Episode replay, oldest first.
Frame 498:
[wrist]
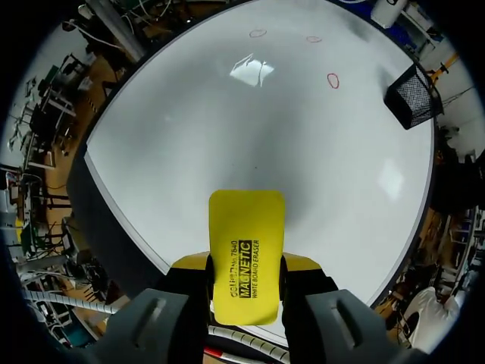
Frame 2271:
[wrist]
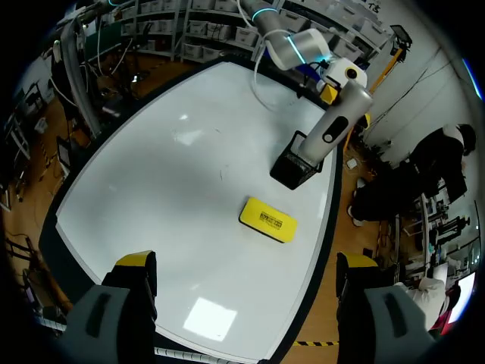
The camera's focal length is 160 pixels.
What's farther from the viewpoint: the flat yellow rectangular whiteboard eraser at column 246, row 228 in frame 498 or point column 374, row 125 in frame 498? point column 374, row 125 in frame 498
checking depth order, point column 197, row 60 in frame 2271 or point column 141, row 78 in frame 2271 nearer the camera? point column 141, row 78 in frame 2271
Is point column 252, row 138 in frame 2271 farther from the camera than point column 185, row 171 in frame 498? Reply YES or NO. YES
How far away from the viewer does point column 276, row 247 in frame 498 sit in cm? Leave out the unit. 9.0
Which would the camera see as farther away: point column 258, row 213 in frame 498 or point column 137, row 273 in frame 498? point column 137, row 273 in frame 498
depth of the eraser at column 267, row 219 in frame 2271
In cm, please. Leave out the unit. 29.4
